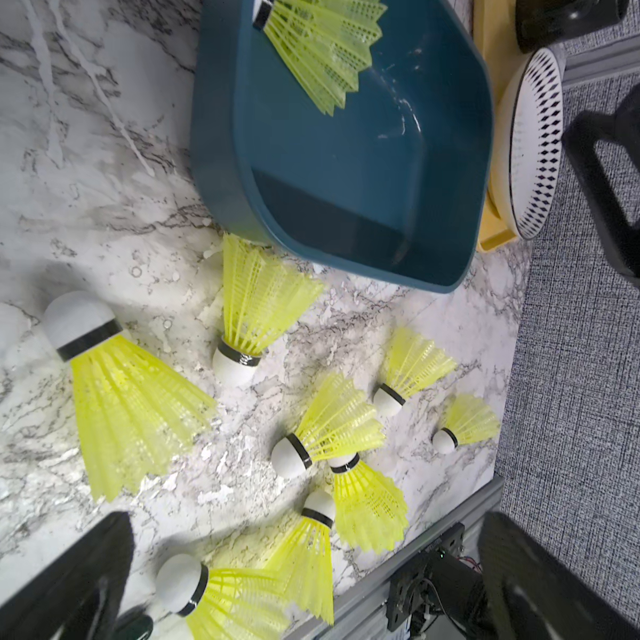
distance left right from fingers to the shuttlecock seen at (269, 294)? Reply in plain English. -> Should be 0.6 in to the left.
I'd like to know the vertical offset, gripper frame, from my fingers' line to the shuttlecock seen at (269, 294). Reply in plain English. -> 0.7 in up.
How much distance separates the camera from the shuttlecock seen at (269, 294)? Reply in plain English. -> Estimated at 7.2 in.
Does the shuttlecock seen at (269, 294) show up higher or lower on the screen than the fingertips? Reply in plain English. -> In the image, the shuttlecock seen at (269, 294) appears higher than the fingertips.
